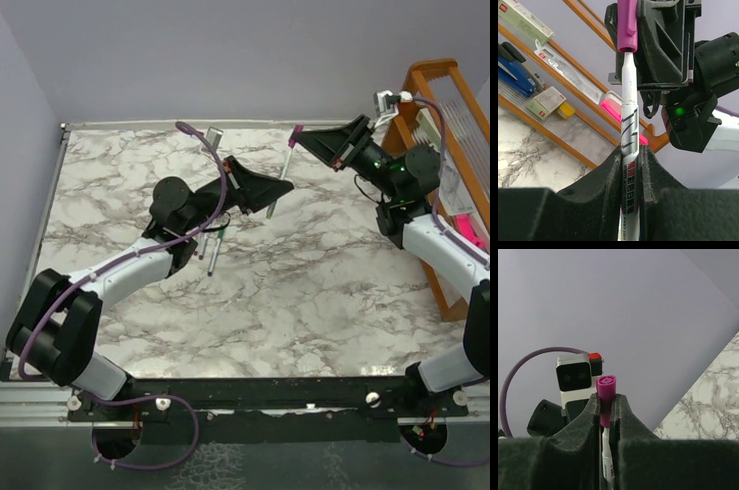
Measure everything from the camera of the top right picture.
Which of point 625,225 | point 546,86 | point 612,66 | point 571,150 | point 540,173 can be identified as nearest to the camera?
point 625,225

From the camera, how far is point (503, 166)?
17.60 inches

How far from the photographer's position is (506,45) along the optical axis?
1.900ft

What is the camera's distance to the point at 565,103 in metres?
0.669

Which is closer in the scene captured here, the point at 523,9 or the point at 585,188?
the point at 585,188

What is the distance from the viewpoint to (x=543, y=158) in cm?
52.6

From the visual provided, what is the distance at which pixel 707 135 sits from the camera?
0.310m

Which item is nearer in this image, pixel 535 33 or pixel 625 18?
pixel 625 18

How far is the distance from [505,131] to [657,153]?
0.498m

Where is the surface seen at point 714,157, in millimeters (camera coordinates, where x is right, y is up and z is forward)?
(348, -132, 762)

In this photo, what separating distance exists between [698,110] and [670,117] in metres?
0.040

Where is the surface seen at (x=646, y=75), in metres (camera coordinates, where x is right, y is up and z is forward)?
(0.023, 0.037, 0.179)

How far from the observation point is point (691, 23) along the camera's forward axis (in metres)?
0.210

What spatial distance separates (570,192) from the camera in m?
0.073

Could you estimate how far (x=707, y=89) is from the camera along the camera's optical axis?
277 millimetres

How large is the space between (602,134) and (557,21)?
1.226ft

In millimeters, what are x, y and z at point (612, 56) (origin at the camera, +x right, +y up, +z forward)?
(-17, 200, 696)

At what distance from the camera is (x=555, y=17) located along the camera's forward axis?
0.685m

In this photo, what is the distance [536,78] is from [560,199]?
2.086 feet

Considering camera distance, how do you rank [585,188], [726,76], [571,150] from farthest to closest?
[571,150] > [726,76] > [585,188]

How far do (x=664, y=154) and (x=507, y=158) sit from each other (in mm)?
513

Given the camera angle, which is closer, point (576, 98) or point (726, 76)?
point (726, 76)

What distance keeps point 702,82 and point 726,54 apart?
0.143ft
